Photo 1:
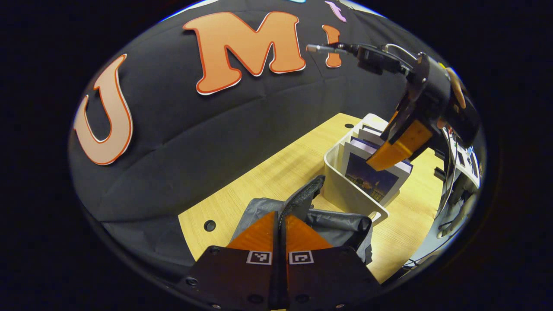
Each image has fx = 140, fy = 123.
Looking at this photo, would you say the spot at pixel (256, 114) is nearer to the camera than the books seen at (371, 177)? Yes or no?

No

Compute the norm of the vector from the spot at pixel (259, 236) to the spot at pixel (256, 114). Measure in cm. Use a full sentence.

Measured point to point, the spot at pixel (259, 236) and the spot at pixel (256, 114) are 40.7 centimeters apart.

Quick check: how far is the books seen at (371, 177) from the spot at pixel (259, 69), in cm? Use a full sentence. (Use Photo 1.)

A string stretched from the books seen at (371, 177) to the spot at pixel (259, 69) would measure 43.0 centimeters.

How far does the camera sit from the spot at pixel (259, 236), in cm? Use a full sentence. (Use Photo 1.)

The estimated depth of the spot at pixel (259, 236) from the camera is 9.2 centimeters.

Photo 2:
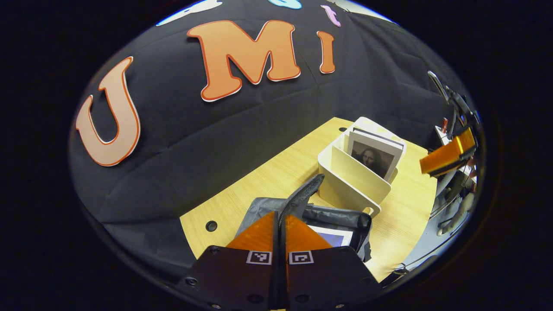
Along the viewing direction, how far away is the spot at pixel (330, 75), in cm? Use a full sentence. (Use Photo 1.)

The depth of the spot at pixel (330, 75) is 51.5 centimeters.

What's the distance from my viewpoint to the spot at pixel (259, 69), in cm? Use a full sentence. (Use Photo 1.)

From where the picture was taken, the spot at pixel (259, 69) is about 31.4 centimeters away.

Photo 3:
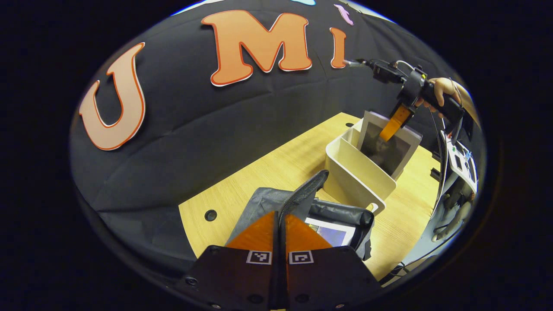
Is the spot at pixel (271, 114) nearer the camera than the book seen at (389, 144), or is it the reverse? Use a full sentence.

Between the spot at pixel (271, 114) and the book seen at (389, 144), the one closer to the camera is the book seen at (389, 144).

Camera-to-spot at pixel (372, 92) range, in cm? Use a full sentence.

The z-distance from the camera to the spot at pixel (372, 92) is 75.1 centimeters.

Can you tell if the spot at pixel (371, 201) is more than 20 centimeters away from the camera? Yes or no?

Yes

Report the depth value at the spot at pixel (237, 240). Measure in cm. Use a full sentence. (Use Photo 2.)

The camera is separated from the spot at pixel (237, 240) by 8.3 centimeters.

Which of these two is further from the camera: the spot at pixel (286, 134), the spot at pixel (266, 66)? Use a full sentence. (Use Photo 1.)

Of the pair the spot at pixel (286, 134) and the spot at pixel (266, 66), the one farther out is the spot at pixel (286, 134).

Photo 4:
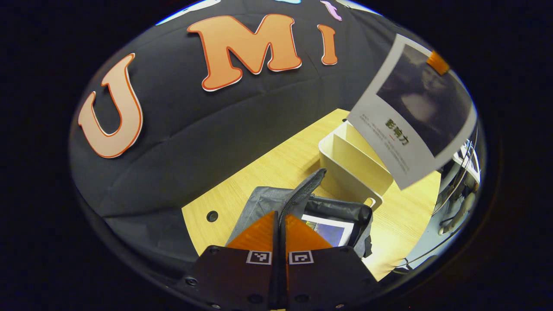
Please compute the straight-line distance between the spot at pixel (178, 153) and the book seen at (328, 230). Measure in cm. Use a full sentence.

The vector from the spot at pixel (178, 153) to the book seen at (328, 230) has a length of 50.8 centimeters.

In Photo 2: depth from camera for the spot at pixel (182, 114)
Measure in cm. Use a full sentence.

The spot at pixel (182, 114) appears at a camera distance of 28.0 centimeters.

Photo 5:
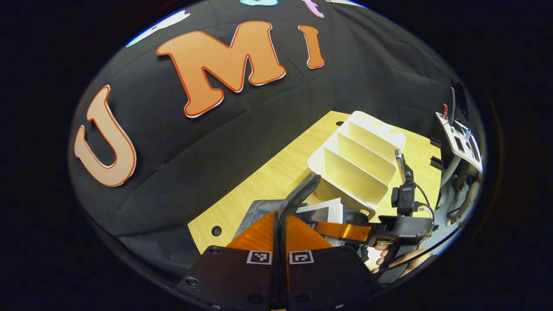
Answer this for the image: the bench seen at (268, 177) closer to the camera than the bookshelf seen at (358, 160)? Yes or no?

No

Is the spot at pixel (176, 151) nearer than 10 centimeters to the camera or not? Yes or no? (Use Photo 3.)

No

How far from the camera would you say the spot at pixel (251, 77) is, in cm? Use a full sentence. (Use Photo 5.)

From where the picture was taken, the spot at pixel (251, 77) is about 36.3 centimeters away.

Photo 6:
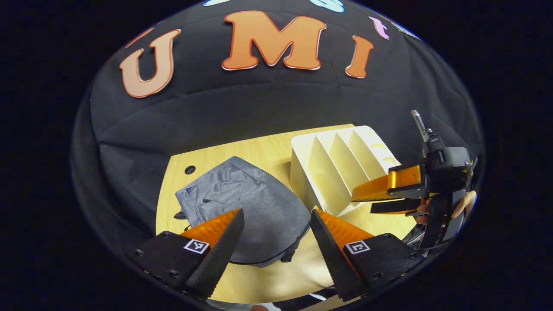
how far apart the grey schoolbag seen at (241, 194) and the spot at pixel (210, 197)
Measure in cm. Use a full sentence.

Going straight from the grey schoolbag seen at (241, 194) to the spot at pixel (210, 197) covers 10.7 centimeters.

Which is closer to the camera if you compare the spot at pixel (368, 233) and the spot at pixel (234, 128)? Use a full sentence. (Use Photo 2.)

Comparing the spot at pixel (368, 233) and the spot at pixel (234, 128), the smaller distance from the camera belongs to the spot at pixel (368, 233).

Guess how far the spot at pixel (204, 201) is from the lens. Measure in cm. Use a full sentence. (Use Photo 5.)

The distance between the lens and the spot at pixel (204, 201) is 51.1 centimeters.

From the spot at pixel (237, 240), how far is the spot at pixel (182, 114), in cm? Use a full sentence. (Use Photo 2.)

The distance of the spot at pixel (237, 240) from the spot at pixel (182, 114) is about 35.1 centimeters.

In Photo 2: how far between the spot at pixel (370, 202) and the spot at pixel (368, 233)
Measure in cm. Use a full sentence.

Measured point to point, the spot at pixel (370, 202) and the spot at pixel (368, 233) are 11.9 centimeters apart.

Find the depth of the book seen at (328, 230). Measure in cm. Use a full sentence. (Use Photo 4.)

From the lens, the book seen at (328, 230) is about 29.9 centimeters away.

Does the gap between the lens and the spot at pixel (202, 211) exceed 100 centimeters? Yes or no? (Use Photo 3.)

No

